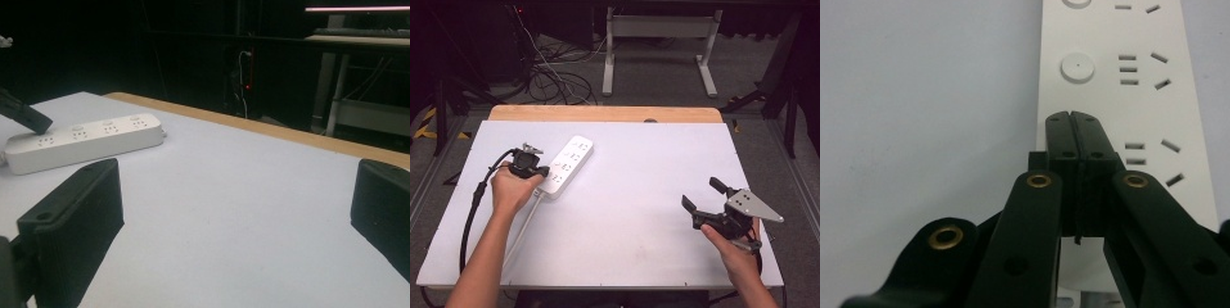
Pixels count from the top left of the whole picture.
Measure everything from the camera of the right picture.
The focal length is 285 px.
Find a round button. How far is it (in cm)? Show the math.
Position in the image: (1077, 67)
Opposite edges: (1060, 68), (1094, 68)
Apparent size = 1094 − 1060 = 34 px
Real size ≈ 1.5 cm
Depth = focal length × real size ÷ apparent size = 285 × 1.5 ÷ 34 = 12.6 cm
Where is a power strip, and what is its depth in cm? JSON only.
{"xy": [1144, 97], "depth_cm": 12.4}
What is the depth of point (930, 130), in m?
0.15
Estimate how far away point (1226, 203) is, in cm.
13.7
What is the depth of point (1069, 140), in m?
0.09
